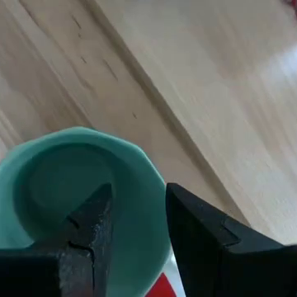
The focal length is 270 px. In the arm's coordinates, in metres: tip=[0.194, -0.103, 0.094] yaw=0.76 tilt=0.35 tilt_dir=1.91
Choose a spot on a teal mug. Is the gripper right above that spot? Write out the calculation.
Teal mug: at (53, 198)
Where the gripper would land: (128, 184)
Offset right in the picture ≈ -0.041 m
Offset up in the picture ≈ -0.014 m
Picture right, in the arm's axes = (cos(yaw), sin(yaw)) = (cos(0.76), sin(0.76)) = (0.725, 0.689)
Picture up, in the arm's axes = (-sin(yaw), cos(yaw)) = (-0.689, 0.725)
Move = offset right × picture right + offset up × picture up = -0.041 × (0.725, 0.689) + (-0.014) × (-0.689, 0.725) = (-0.020, -0.038) m
New position = tip + move = (0.194, -0.103) + (-0.020, -0.038) = (0.174, -0.141) m
Distance to move = √((-0.020)² + (-0.038)²) = 0.043 m
Lined up (within 0.02 m)? 0.043 ≥ 0.02, so no
